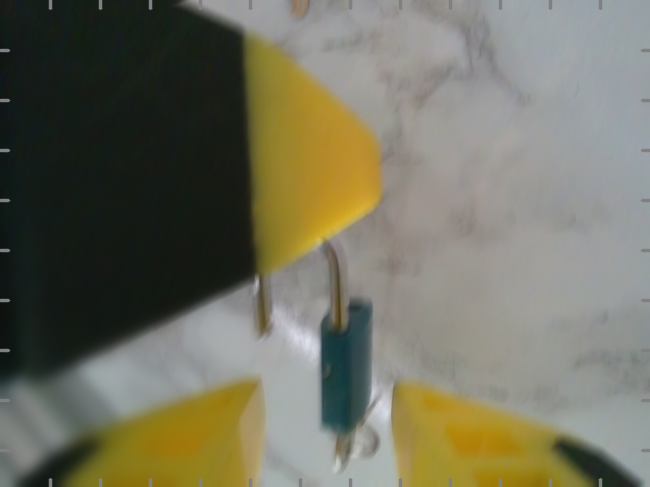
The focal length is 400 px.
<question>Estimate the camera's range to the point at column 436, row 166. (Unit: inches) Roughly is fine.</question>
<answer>The camera is separated from the point at column 436, row 166 by 6 in.</answer>
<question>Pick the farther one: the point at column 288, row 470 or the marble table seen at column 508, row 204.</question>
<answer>Measured from the camera, the farther of the point at column 288, row 470 and the marble table seen at column 508, row 204 is the point at column 288, row 470.</answer>
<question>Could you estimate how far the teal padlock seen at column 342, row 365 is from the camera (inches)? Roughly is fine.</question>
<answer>The teal padlock seen at column 342, row 365 appears at a camera distance of 3 in.</answer>
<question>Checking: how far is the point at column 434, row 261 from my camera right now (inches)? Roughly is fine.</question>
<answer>The depth of the point at column 434, row 261 is 6 in.</answer>
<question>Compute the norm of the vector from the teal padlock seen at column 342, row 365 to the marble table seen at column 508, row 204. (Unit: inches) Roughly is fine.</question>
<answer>The teal padlock seen at column 342, row 365 and the marble table seen at column 508, row 204 sit about 3 in from each other.</answer>
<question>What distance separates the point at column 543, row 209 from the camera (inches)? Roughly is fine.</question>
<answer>In this image, the depth of the point at column 543, row 209 is roughly 5 in.</answer>
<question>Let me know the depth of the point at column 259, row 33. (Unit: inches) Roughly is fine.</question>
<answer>From the viewpoint of this photo, the point at column 259, row 33 is 7 in away.</answer>
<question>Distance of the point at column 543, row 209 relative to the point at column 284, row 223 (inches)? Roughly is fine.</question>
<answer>distance from the point at column 284, row 223 to the point at column 543, row 209 is roughly 4 in</answer>
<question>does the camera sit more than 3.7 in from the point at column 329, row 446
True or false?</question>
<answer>True</answer>
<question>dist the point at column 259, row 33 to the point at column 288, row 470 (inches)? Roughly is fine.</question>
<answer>As the crow flies, the point at column 259, row 33 to the point at column 288, row 470 is 7 in.</answer>
